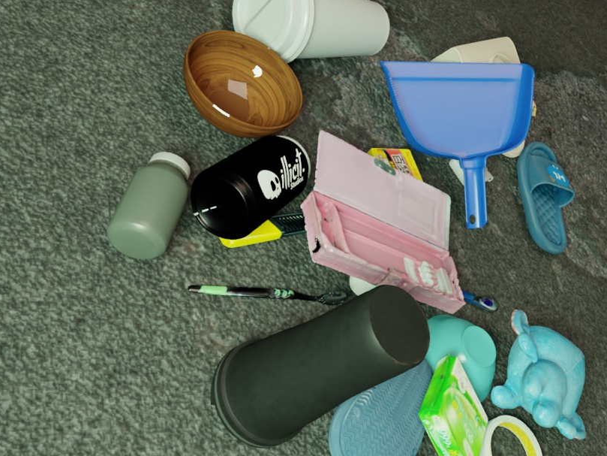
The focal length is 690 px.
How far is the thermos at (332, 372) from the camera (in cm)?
62.8
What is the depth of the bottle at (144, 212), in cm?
69.9
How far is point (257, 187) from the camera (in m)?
0.72
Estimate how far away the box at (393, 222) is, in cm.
84.2
